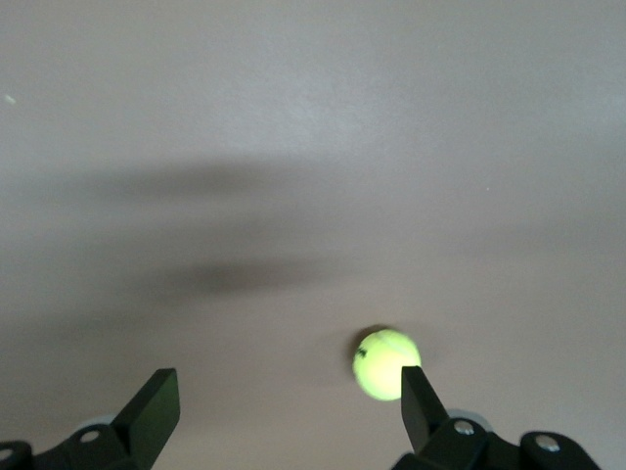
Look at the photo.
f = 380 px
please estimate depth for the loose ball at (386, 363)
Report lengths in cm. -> 36.8
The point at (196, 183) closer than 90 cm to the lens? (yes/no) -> yes
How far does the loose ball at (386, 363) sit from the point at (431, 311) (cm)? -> 9.2
